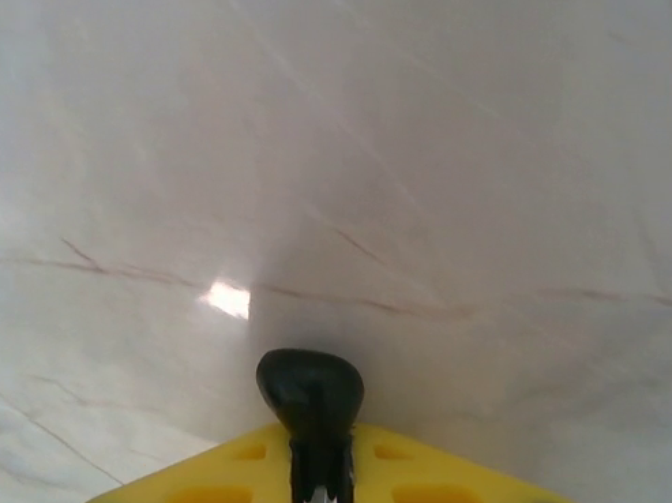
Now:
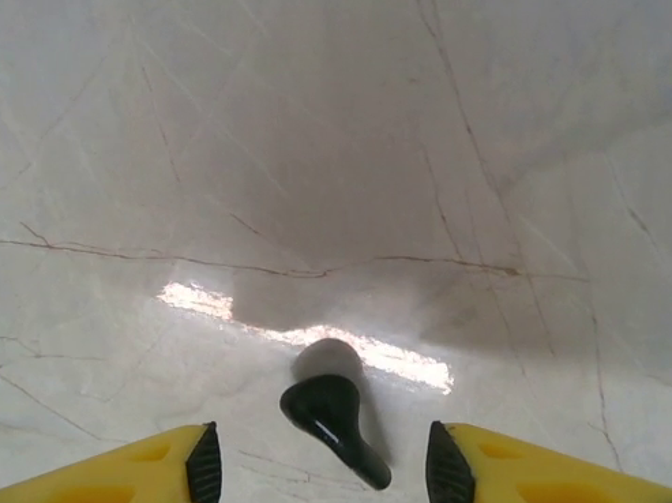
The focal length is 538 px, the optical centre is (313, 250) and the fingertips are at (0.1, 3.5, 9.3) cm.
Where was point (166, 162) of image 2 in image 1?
[251, 160]
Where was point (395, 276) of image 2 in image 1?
[566, 319]
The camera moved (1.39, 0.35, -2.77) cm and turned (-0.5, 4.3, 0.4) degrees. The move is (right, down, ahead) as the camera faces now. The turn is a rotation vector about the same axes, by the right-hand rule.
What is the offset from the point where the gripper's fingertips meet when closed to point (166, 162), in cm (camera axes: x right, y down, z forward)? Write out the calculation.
Same point in image 1: (251, 160)
Lens distortion: small
With the camera's turn undone = (251, 160) rotated by (0.5, -4.3, -0.4) degrees = (209, 155)
Disparity in x = 209 - 166 = 43 px
Pixels from centre = 209 - 313 = -104 px
Depth = (focal length × move right - pixels from centre × move ahead) / disparity = (538 × 1.39 - (-104) × (-2.77)) / 43 = (747.82 - 288.08) / 43 = 459.74 / 43 = 10.7 cm
Right of the camera = (x - centre x) × depth / focal length = (166 - 313) × 10.7 / 538 = -2.9 cm
Down from the camera = (y - centre y) × depth / focal length = (162 - 250) × 10.7 / 538 = -1.8 cm
Offset = (right, down, depth) - fingertips = (-2.9, -1.8, 10.7) - (0.1, 3.5, 9.3) = (-3.0, -5.3, 1.4) cm
If I closed now, would that point be between the fingertips? no
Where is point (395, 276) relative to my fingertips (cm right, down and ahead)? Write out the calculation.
Same point in image 1: (566, 319)
Lens distortion: small
With the camera's turn undone = (566, 319) rotated by (0.5, -4.3, -0.4) degrees = (518, 311)
Disparity in x = 518 - 395 = 123 px
Pixels from centre = 518 - 313 = 205 px
Depth = (focal length × move right - pixels from centre × move ahead) / disparity = (538 × 1.39 - 205 × (-2.77)) / 123 = (747.82 - (-567.85)) / 123 = 1315.67 / 123 = 10.7 cm
Right of the camera = (x - centre x) × depth / focal length = (395 - 313) × 10.7 / 538 = 1.6 cm
Down from the camera = (y - centre y) × depth / focal length = (276 - 250) × 10.7 / 538 = 0.5 cm
Offset = (right, down, depth) - fingertips = (1.6, 0.5, 10.7) - (0.1, 3.5, 9.3) = (1.5, -3.0, 1.4) cm
If I closed now, would that point be between the fingertips? no
